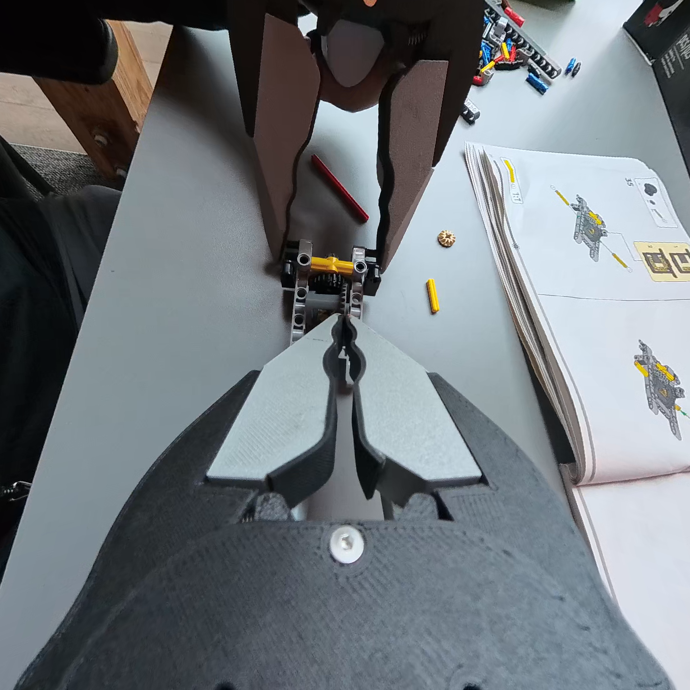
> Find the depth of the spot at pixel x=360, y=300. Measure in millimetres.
The spot at pixel x=360, y=300 lies at roughly 168 mm from the camera.
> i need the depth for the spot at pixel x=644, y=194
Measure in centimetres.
The spot at pixel x=644, y=194 appears at a camera distance of 26.9 cm.
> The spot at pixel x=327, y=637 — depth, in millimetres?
The range from the camera to the spot at pixel x=327, y=637 is 40 mm.
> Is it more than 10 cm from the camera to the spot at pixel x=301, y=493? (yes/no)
no
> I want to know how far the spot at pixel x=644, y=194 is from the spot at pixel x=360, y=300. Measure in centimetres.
The distance of the spot at pixel x=644, y=194 from the spot at pixel x=360, y=300 is about 31.0 cm.
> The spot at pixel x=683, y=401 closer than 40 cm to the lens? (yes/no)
yes
